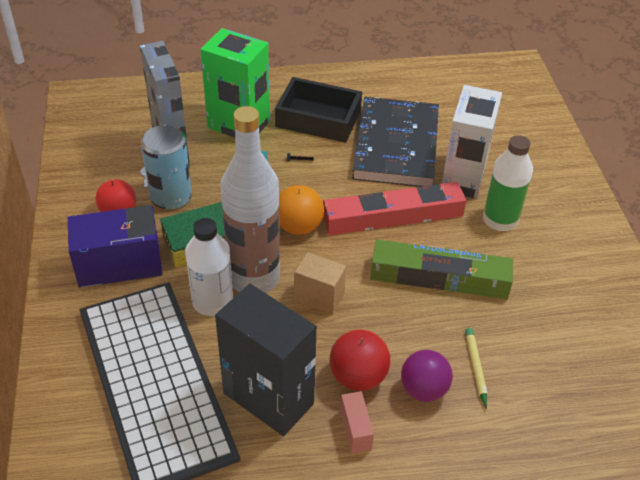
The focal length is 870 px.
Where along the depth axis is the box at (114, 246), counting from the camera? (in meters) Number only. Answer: 1.208
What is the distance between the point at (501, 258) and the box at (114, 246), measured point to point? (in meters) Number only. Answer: 0.549
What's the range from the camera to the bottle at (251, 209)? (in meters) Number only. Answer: 1.124
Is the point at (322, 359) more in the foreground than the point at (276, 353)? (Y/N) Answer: N
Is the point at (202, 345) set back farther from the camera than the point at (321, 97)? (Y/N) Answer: N
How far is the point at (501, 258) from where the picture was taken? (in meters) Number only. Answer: 1.259
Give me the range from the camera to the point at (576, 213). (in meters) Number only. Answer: 1.381
